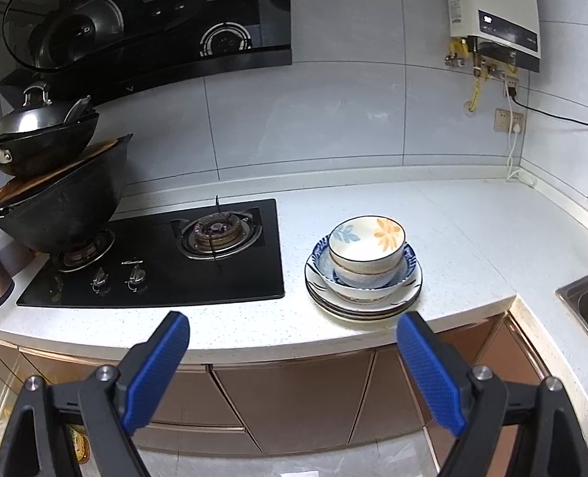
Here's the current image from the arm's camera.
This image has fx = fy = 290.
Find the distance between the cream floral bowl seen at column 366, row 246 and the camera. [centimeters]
I'd estimate 48.0 centimeters.
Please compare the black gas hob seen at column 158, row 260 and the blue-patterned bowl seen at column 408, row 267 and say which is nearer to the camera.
It's the blue-patterned bowl.
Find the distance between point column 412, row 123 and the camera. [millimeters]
Estimated at 817 millimeters.
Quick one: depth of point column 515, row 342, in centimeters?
It's 42.4 centimeters away.
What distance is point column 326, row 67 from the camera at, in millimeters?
It's 707 millimeters away.
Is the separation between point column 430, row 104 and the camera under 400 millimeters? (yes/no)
No
